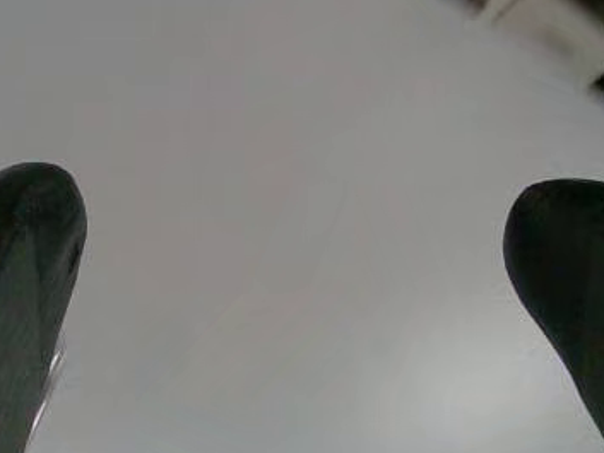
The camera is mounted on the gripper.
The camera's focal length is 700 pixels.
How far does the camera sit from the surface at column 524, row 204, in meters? The range from the camera to the surface at column 524, row 204 is 0.103 m.
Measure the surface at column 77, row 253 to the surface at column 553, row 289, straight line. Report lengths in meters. The vector from the surface at column 77, row 253 to the surface at column 553, row 289 has a length of 0.068 m.
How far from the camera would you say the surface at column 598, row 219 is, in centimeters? The distance from the camera to the surface at column 598, row 219 is 8.6 cm.
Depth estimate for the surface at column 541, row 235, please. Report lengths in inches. Measured from the camera, the surface at column 541, row 235 is 3.9 in away.
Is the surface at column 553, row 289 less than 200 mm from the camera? yes
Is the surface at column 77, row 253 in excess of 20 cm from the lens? no
